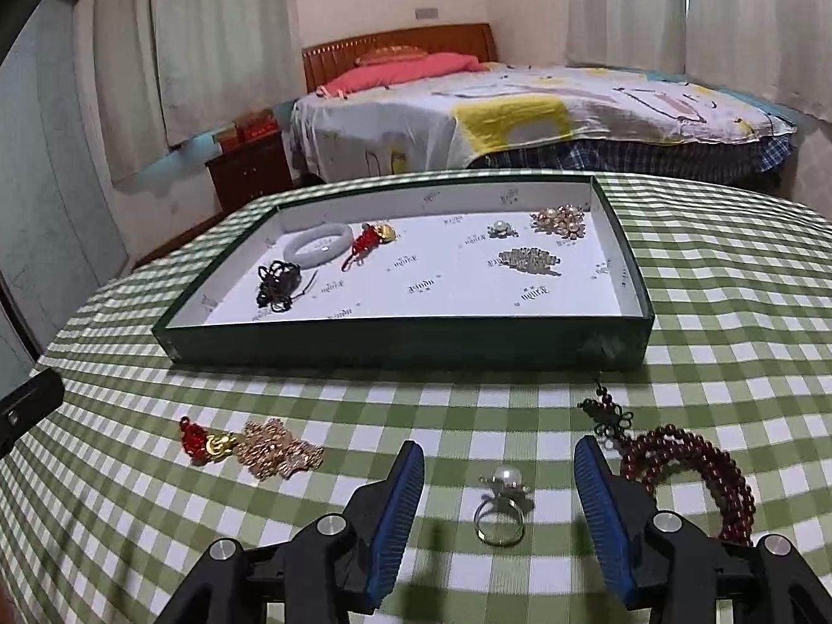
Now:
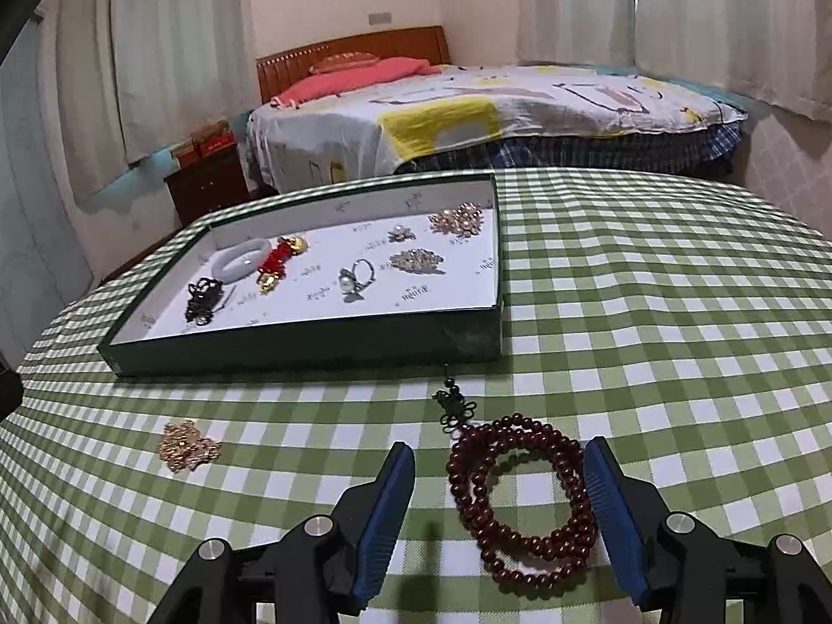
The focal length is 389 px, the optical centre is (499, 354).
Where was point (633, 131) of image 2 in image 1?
[693, 140]
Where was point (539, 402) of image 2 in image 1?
[681, 413]
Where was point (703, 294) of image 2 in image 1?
[798, 314]
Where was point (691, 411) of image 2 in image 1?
[806, 425]
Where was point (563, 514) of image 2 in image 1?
[716, 522]
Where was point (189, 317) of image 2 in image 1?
[262, 302]
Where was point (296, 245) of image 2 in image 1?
[384, 232]
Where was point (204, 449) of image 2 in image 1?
[301, 454]
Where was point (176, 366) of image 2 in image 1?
[251, 356]
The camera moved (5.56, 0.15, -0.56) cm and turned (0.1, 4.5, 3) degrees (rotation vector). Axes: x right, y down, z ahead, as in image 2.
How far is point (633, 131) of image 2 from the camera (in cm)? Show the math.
Same point in image 1: (693, 140)
Lens distortion: too large to triangulate
Depth by eye ~ 80.3 cm
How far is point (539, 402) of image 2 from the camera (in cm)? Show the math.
Same point in image 1: (681, 413)
Lens distortion: too large to triangulate
Depth by eye ~ 18.1 cm
